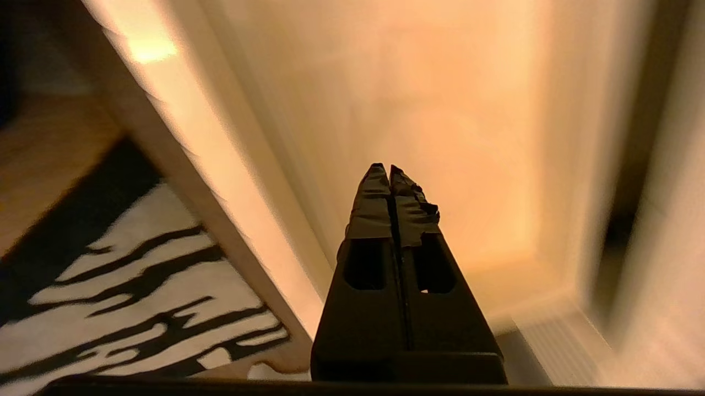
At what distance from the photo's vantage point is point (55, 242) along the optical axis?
53.6 cm

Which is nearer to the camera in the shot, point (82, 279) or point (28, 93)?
point (28, 93)

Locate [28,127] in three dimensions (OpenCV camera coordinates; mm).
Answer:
(-414, -92, 442)

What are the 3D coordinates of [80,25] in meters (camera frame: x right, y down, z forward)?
(-0.326, -0.208, 0.414)

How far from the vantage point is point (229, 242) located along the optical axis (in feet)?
2.120

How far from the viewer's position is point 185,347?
0.748 m

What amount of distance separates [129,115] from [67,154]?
0.323 feet

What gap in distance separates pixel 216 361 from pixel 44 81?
0.641m

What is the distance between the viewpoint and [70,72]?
1.409 feet

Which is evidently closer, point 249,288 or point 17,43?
point 17,43

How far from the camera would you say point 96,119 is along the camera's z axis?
46.6 cm

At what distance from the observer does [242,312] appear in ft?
2.468

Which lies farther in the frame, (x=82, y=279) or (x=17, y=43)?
(x=82, y=279)

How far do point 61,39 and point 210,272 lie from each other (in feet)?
1.381

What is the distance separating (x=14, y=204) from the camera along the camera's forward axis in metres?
0.487

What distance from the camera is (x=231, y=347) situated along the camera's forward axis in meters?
0.795

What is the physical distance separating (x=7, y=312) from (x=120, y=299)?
0.156 meters

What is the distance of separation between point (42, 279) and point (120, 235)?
0.468 feet

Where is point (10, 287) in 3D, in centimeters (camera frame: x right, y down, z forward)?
(-54.4, 13.8, 55.2)

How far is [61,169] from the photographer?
1.583 ft

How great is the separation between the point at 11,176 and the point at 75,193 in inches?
2.77
